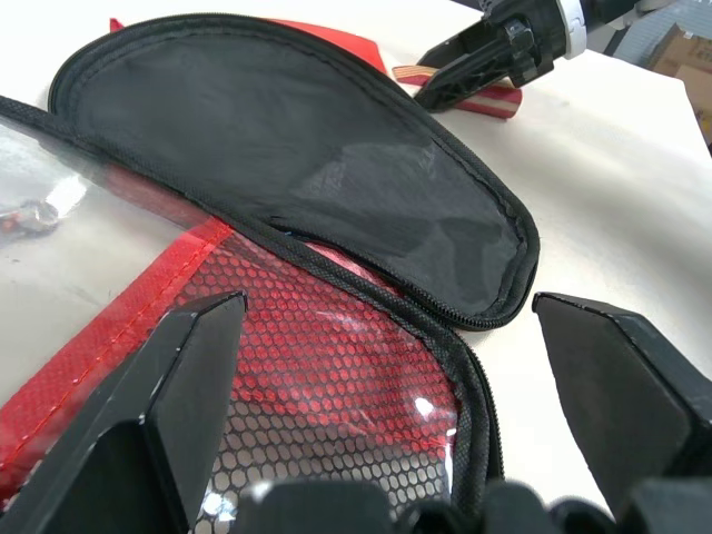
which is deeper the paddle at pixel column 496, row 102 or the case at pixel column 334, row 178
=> The paddle is more distant.
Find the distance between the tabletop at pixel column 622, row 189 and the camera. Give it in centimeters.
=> Somewhere near 33.8 cm.
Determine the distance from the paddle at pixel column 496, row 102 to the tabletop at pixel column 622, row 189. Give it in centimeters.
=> Best guess: 12.0 cm.
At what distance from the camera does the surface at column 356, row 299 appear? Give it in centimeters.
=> I'd say 17.5 cm.
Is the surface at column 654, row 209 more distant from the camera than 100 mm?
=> yes
